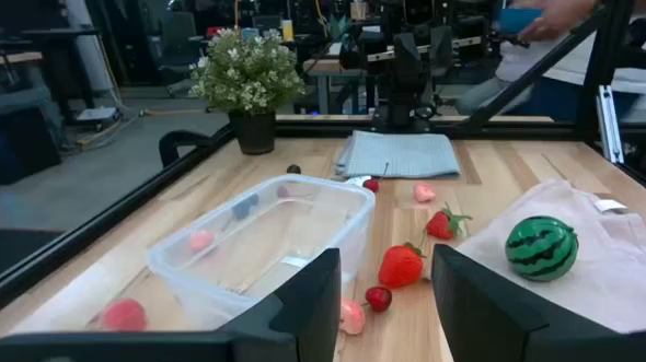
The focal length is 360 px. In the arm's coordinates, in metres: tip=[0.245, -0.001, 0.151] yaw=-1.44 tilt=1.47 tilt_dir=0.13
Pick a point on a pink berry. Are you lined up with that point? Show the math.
Pink berry: pixel (123, 316)
Spot straight below the gripper: below the image
Offset right in the image ≈ -0.199 m
Offset up in the image ≈ 0.127 m
Image right, in the arm's axes = (cos(yaw), sin(yaw)) = (cos(-1.44), sin(-1.44)) = (0.130, -0.991)
Image up, in the arm's axes = (-sin(yaw), cos(yaw)) = (0.991, 0.130)
Move = offset right · image right + offset up · image up = -0.199 · (0.130, -0.991) + 0.127 · (0.991, 0.130) = (0.100, 0.214) m
Target = tip + move = (0.245, -0.001) + (0.100, 0.214) = (0.345, 0.213) m
Distance to move = √(0.100² + 0.214²) = 0.236 m
Lined up (within 0.02 m)? 0.236 ≥ 0.02, so no
